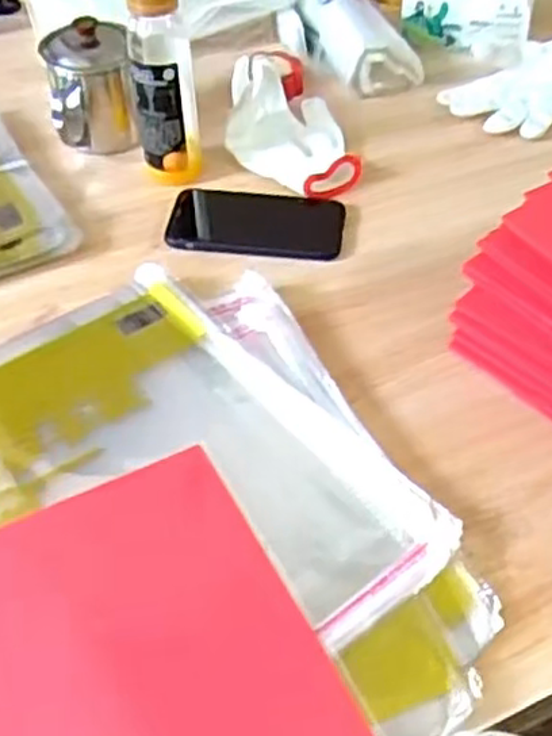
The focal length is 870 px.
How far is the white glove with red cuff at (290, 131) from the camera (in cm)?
84.2
